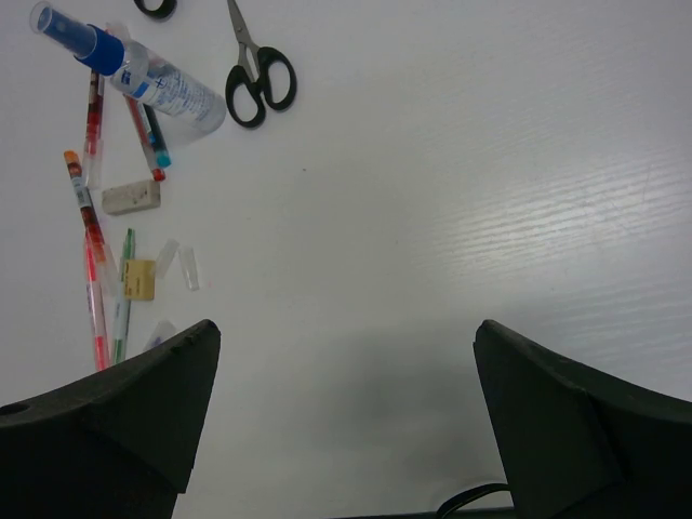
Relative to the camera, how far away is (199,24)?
336 mm

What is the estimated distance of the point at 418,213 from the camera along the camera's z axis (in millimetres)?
267

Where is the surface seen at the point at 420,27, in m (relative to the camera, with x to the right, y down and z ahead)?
(0.044, -0.151, 0.272)

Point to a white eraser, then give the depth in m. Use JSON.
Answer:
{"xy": [131, 196], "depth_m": 0.340}

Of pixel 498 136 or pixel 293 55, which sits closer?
pixel 498 136

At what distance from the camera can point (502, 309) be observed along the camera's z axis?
0.813 ft

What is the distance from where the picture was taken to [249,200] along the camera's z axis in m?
0.313

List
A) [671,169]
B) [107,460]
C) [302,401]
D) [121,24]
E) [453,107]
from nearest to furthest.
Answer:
[107,460], [671,169], [453,107], [302,401], [121,24]

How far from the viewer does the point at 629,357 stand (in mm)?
224

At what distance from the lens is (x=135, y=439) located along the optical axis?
0.296 ft

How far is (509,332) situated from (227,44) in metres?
0.309

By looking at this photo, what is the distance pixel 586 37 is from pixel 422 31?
0.315 ft

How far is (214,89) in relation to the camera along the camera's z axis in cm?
32.7

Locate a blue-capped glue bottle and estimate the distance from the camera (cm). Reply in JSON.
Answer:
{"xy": [141, 70], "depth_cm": 25.3}

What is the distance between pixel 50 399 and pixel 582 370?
0.362 ft

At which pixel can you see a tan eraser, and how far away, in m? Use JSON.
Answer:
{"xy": [138, 277], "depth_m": 0.335}

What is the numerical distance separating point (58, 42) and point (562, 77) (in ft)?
0.901

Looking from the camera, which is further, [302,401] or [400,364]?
[302,401]

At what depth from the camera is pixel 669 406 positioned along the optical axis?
0.072 m

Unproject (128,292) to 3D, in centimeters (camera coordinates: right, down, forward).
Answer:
(-17.8, 2.4, 33.7)
